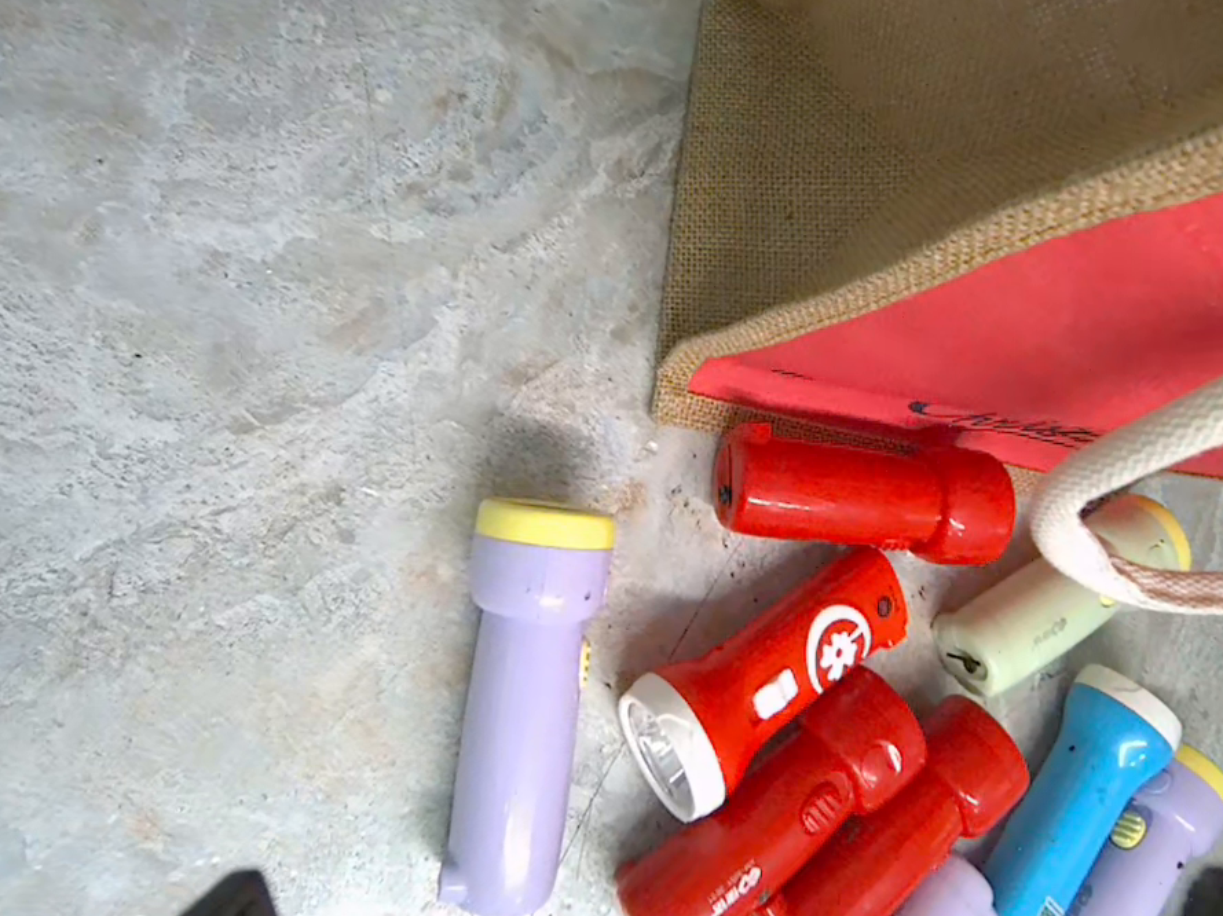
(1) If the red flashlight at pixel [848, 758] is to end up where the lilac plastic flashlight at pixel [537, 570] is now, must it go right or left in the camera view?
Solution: Left.
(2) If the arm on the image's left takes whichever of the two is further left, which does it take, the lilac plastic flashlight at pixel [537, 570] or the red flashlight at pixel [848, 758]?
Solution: The lilac plastic flashlight.
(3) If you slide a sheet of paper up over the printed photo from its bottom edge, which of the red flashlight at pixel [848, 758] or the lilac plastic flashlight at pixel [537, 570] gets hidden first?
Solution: The red flashlight.
